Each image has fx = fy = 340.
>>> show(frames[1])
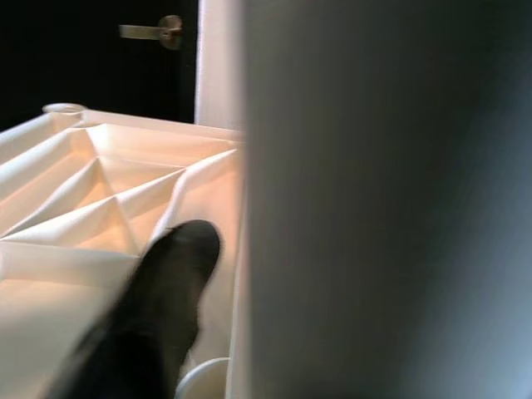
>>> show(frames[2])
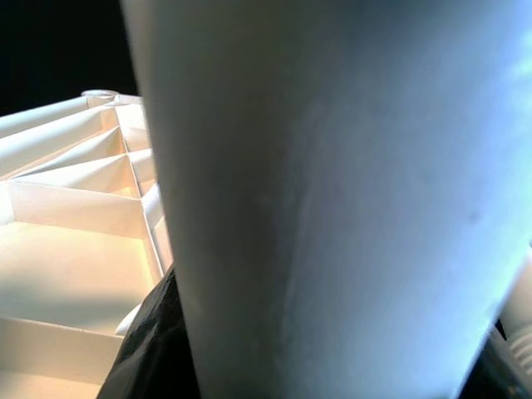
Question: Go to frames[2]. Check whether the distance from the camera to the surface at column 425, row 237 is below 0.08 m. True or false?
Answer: true

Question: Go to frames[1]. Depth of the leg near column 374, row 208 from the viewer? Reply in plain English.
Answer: Roughly 0.042 m.

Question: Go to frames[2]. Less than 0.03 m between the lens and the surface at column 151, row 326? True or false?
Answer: false

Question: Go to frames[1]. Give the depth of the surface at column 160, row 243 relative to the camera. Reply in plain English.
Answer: That's 0.079 m.

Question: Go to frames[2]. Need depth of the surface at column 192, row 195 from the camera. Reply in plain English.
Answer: About 0.053 m.

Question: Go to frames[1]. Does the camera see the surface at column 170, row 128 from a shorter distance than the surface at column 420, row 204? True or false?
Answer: false

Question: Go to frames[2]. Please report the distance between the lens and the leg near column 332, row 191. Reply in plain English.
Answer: The leg near column 332, row 191 sits about 0.046 m away.

